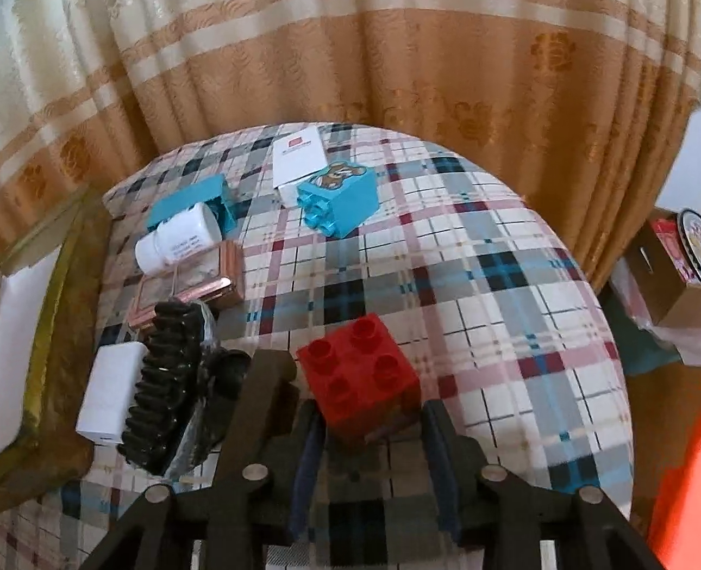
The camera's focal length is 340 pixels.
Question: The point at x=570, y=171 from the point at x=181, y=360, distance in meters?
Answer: 0.597m

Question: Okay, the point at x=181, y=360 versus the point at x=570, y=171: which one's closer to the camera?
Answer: the point at x=181, y=360

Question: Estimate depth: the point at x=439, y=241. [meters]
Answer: 0.180m

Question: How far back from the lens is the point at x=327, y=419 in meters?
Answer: 0.095m

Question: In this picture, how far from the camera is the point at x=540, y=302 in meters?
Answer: 0.140m

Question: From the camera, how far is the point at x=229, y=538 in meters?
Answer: 0.050m

